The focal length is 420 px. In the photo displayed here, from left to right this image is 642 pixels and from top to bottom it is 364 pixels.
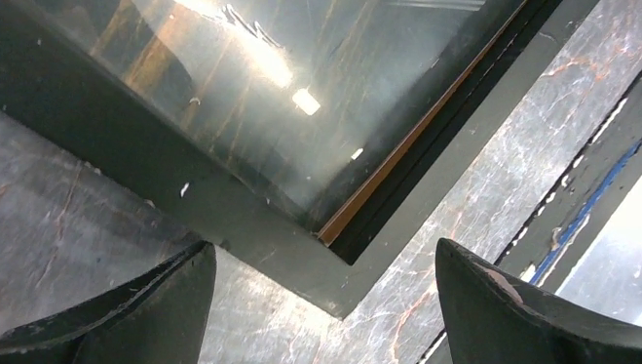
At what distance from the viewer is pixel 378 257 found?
7.09 inches

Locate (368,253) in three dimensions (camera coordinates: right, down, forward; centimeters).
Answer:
(2.0, 3.0, 17.7)

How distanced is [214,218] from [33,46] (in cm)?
6.4

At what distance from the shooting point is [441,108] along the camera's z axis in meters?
0.186

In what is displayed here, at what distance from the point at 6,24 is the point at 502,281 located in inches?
4.94

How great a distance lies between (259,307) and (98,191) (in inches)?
3.31

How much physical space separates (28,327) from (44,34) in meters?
0.062

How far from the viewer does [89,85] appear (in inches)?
4.05

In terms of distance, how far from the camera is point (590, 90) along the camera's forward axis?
0.891 ft

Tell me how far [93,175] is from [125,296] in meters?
0.046

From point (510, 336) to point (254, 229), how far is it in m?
0.085

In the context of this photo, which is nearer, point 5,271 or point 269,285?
point 5,271

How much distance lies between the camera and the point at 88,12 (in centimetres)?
10.0

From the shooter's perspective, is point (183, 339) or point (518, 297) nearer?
point (518, 297)

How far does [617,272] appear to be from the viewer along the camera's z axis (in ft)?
1.475

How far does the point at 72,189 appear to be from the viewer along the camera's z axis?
0.122m

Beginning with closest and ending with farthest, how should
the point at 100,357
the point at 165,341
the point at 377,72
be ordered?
the point at 100,357, the point at 165,341, the point at 377,72

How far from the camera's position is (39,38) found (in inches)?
3.73

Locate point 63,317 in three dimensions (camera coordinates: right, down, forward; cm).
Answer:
(-5.2, 2.7, 8.4)

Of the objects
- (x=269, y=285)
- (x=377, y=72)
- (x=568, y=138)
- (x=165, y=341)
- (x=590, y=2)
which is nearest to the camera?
(x=165, y=341)

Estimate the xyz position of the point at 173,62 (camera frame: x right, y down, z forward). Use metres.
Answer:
(-0.040, -0.032, 0.115)

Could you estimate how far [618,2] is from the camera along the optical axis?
250mm

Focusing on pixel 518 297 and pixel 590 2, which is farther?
pixel 590 2
